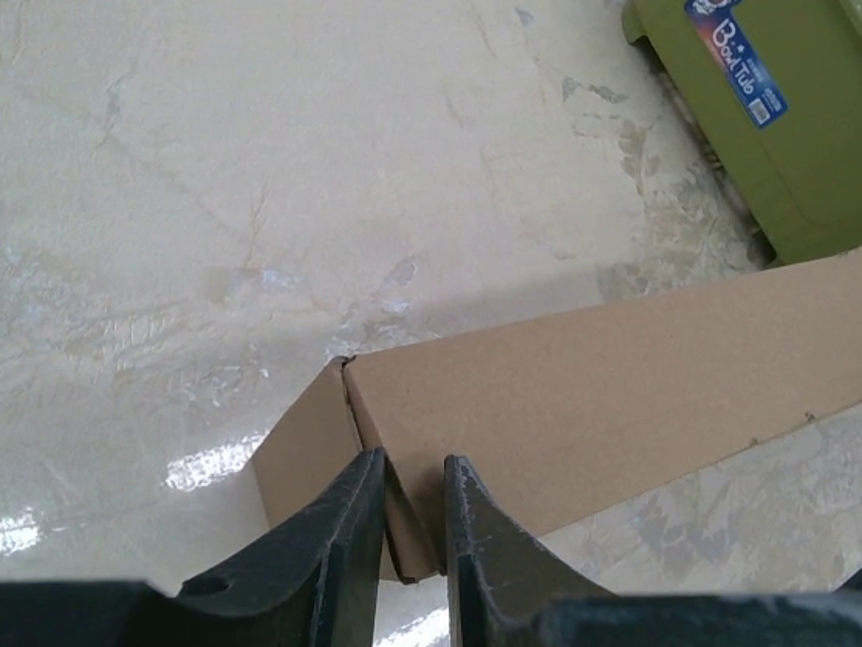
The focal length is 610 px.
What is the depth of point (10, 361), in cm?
28.4
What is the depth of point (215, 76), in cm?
36.9
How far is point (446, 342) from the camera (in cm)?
17.4
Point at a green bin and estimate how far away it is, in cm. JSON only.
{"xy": [833, 177], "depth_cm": 44.3}
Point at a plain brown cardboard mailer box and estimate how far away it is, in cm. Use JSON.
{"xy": [579, 409], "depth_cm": 18.1}
